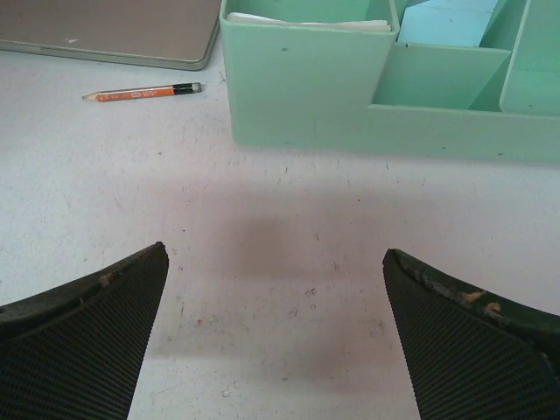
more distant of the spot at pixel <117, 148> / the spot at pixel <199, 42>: the spot at pixel <199, 42>
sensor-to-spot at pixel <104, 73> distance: 27 cm
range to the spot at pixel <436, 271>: 12 cm
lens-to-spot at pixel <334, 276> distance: 20 cm
